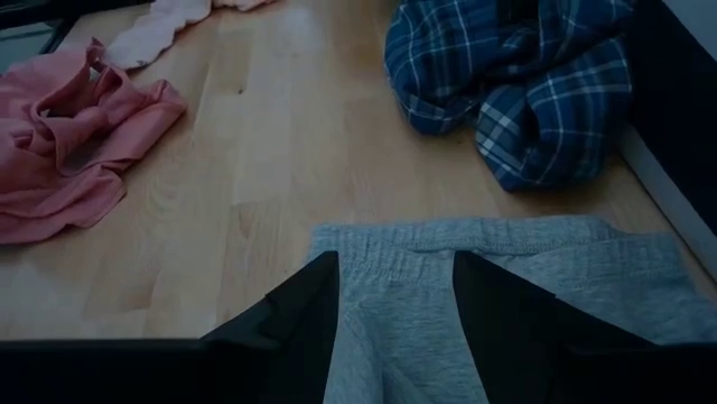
Q: Suppose the picture is rotated 270 degrees clockwise. Is the pale pink-white garment seen at (138,45) then in the bottom or top half? Format: JSON
A: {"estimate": "bottom"}
Q: Is the claim 'the pale pink-white garment seen at (138,45) is not on the right side of the photo' correct? Format: JSON
A: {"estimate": "yes"}
